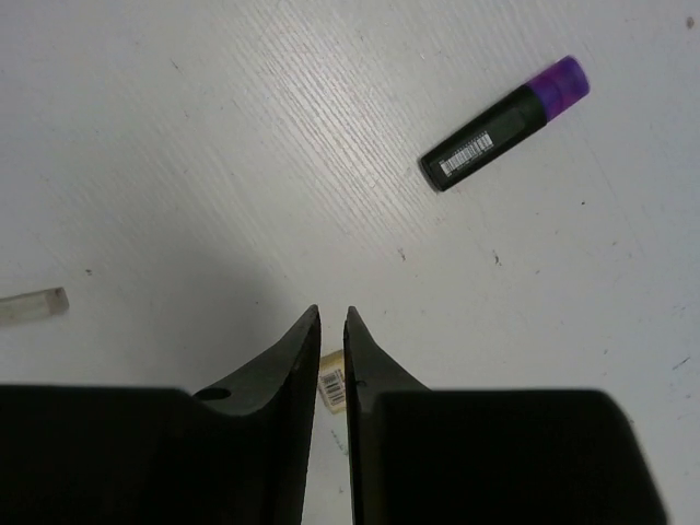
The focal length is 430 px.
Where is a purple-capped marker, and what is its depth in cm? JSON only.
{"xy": [503, 123], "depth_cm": 24.3}
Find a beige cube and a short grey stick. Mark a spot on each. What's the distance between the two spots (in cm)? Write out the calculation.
Beige cube: at (330, 383), depth: about 25.4 cm
Short grey stick: at (32, 305), depth: about 21.4 cm
Difference in the image plane: about 15.7 cm
Depth difference = 25.4 - 21.4 = 4.0 cm
Straight-line distance = sqrt(difference in the image plane^2 + depth difference^2) = sqrt(15.7^2 + 4.0^2) = 16.2 cm
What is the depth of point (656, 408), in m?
0.312
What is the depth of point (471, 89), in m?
0.250
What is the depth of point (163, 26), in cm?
21.9
